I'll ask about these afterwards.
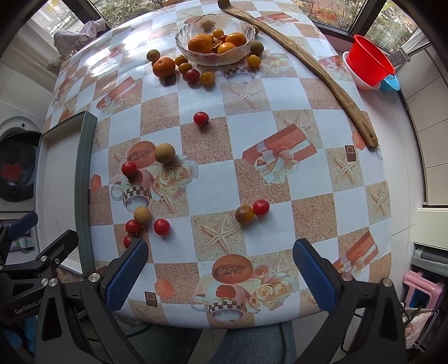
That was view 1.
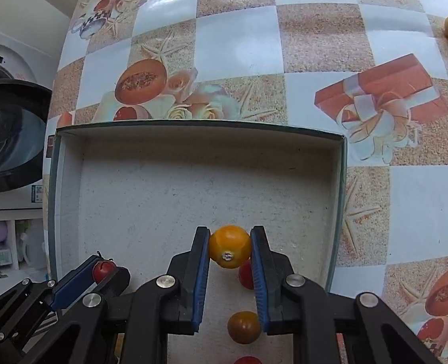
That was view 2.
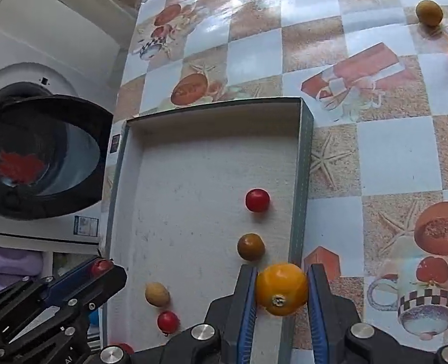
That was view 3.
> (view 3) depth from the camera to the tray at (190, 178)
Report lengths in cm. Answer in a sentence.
The tray at (190, 178) sits about 30.9cm away.
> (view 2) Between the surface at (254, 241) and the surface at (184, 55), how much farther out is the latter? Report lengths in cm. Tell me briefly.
Around 6.7cm deeper.
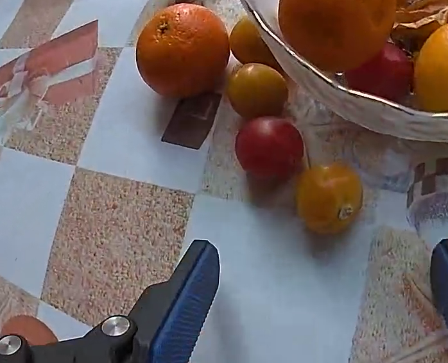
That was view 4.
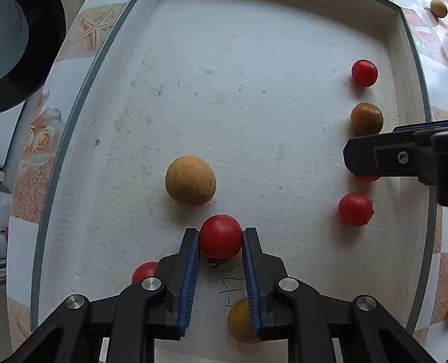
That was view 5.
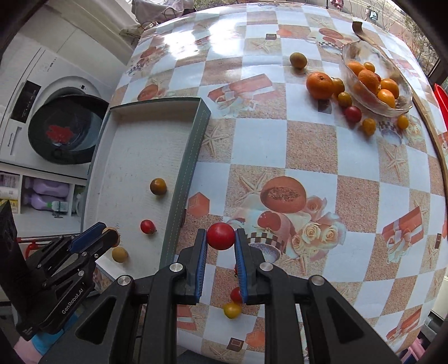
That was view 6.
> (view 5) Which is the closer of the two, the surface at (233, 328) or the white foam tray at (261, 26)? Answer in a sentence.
The surface at (233, 328) is closer to the camera.
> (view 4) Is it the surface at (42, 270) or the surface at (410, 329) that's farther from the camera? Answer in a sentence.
The surface at (42, 270) is further away.
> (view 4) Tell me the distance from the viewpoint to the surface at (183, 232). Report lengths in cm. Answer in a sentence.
That's 14.7cm.
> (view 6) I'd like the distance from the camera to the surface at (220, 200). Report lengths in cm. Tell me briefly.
20.8cm from the camera.
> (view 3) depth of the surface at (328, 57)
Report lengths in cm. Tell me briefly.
Approximately 26.0cm.
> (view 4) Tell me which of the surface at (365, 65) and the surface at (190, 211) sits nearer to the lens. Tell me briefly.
Going with the surface at (365, 65).
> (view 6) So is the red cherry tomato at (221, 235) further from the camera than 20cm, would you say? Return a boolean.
False
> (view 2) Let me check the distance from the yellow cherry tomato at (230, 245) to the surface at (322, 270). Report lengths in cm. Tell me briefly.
~6.6cm
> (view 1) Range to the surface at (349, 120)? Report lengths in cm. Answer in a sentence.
The depth is 20.3cm.
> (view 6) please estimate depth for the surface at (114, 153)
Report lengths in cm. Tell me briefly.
27.9cm from the camera.
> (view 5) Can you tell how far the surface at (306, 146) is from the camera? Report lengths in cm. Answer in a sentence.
The surface at (306, 146) sits about 14.6cm away.
